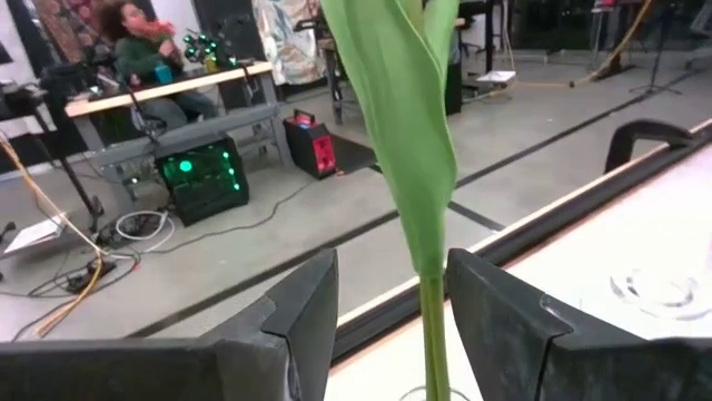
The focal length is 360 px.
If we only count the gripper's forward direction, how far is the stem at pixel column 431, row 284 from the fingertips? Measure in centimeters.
About 0.6 cm

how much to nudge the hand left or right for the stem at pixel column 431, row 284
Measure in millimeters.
13 mm right

